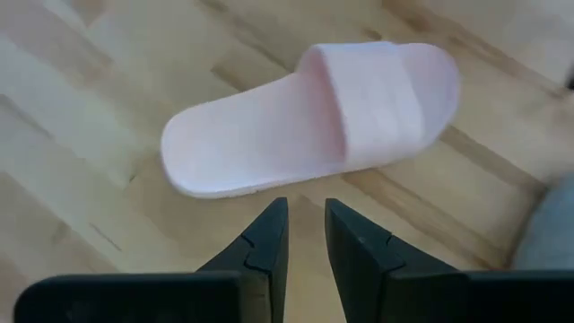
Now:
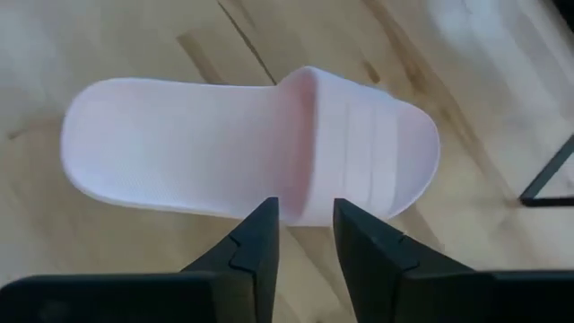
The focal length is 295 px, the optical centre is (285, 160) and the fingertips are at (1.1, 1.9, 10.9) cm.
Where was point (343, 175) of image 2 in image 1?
[371, 120]
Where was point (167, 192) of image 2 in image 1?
[247, 176]
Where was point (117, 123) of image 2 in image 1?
[195, 141]
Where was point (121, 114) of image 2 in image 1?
[195, 134]
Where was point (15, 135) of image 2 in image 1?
[132, 177]
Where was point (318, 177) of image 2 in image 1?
[351, 129]
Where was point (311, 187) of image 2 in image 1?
[347, 139]
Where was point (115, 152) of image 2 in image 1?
[203, 162]
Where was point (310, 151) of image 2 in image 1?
[338, 110]
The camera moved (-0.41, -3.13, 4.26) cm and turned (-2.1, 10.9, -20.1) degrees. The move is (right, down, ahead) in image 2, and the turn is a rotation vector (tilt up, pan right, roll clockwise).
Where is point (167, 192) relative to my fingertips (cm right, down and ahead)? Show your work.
In image 1: (247, 176)
Lens distortion: small
Without the rotation = (247, 176) rotated by (2.1, -10.9, 20.1) degrees = (188, 141)
Disparity in y = 141 - 192 = -51 px
Pixels from centre = 141 - 160 = -19 px
Depth = (focal length * move down - pixels from centre * move ahead) / disparity = (295 * (-3.13) - (-19) * 4.26) / (-51) = (-923.35 - (-80.94)) / (-51) = -842.41 / (-51) = 16.5 cm
Right of the camera = (x - centre x) * depth / focal length = (167 - 285) * 16.5 / 295 = -6.6 cm
Down from the camera = (y - centre y) * depth / focal length = (192 - 160) * 16.5 / 295 = 1.8 cm
Offset = (right, down, depth) - fingertips = (-6.6, 1.8, 16.5) - (1.1, 1.9, 10.9) = (-7.7, -0.1, 5.6) cm
Would closing now pinch that exact spot? no
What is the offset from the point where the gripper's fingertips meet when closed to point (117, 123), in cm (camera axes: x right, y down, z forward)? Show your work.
In image 1: (195, 141)
Lens distortion: small
Without the rotation = (195, 141) rotated by (2.1, -10.9, 20.1) degrees = (145, 86)
Disparity in y = 86 - 123 = -37 px
Pixels from centre = 86 - 160 = -74 px
Depth = (focal length * move down - pixels from centre * move ahead) / disparity = (295 * (-3.13) - (-74) * 4.26) / (-37) = (-923.35 - (-315.24)) / (-37) = -608.11 / (-37) = 16.4 cm
Right of the camera: about -9.5 cm
Down from the camera: about -2.1 cm
Offset = (right, down, depth) - fingertips = (-9.5, -2.1, 16.4) - (1.1, 1.9, 10.9) = (-10.6, -4.0, 5.5) cm
Would closing now pinch that exact spot? no
